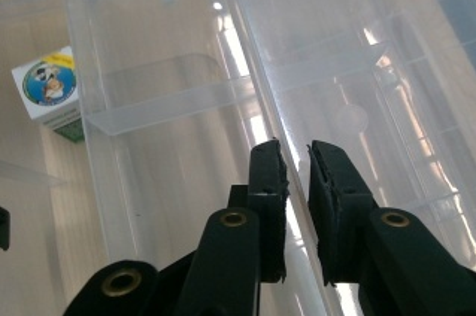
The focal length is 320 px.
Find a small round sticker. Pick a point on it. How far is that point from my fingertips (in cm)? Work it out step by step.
Where the fingertips would meet: pixel (293, 172), depth: about 11.2 cm
Small round sticker: pixel (49, 78), depth: about 23.1 cm
Ahead = object depth - fingertip depth = 23.1 - 11.2 = 11.9 cm
Right of the fingertips: about -16.5 cm
Down from the fingertips: about -5.9 cm
Straight-line distance = sqrt(ahead^2 + right^2 + down^2) = sqrt(11.9^2 + (-16.5)^2 + (-5.9)^2) = 21.2 cm
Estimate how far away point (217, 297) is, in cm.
5.1
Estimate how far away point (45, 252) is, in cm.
26.0
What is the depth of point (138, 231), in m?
0.266
